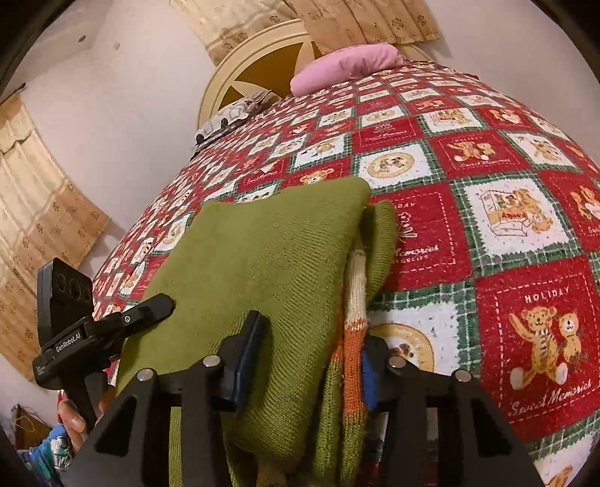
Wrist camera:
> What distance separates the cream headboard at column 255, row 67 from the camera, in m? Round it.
1.13m
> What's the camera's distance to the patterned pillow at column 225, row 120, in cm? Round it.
117cm
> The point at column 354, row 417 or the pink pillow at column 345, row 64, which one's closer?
The point at column 354, row 417
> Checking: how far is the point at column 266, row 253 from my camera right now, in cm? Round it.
14cm
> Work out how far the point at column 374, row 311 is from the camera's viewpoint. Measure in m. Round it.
0.12m
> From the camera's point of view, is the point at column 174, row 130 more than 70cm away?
Yes
